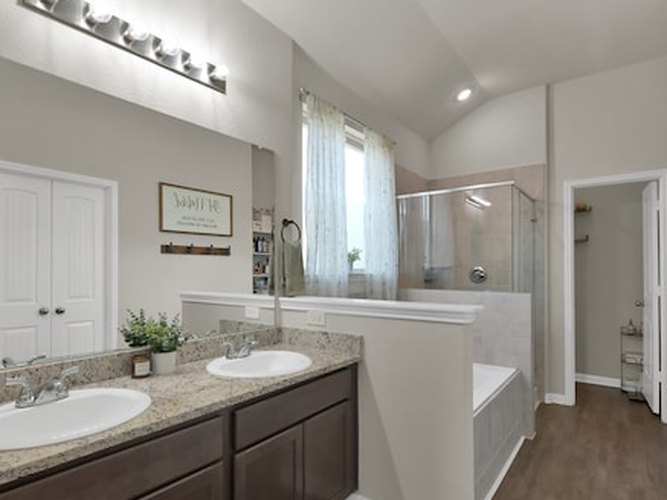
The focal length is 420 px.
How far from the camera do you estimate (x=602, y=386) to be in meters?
4.66

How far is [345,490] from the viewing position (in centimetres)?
201

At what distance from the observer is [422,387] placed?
1.95 meters

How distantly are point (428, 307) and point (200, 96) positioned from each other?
1517 mm

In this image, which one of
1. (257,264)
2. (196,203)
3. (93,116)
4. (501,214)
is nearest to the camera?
(93,116)

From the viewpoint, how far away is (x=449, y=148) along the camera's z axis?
473 centimetres

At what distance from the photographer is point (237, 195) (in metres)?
2.15

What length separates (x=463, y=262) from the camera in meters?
3.91

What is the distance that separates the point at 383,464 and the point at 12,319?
174cm

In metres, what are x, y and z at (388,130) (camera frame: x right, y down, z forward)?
(0.48, -1.11, 4.02)

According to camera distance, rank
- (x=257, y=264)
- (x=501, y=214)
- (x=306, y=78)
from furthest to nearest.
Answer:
(x=501, y=214), (x=306, y=78), (x=257, y=264)

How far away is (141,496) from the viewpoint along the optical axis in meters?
1.10

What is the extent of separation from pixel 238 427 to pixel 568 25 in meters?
3.59

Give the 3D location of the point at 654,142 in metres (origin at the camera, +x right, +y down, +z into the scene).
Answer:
(2.62, -0.88, 3.81)

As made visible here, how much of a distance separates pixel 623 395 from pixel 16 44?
17.6 feet

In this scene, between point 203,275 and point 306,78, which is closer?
point 203,275

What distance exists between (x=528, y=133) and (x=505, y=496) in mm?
3248

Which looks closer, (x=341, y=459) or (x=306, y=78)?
(x=341, y=459)

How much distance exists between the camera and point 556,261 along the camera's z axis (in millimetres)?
4133

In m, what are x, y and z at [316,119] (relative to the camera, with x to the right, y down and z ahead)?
(-0.14, -0.92, 3.01)

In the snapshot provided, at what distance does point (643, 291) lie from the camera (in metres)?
4.50

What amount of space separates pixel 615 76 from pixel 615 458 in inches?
124

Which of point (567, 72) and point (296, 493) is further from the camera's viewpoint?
point (567, 72)
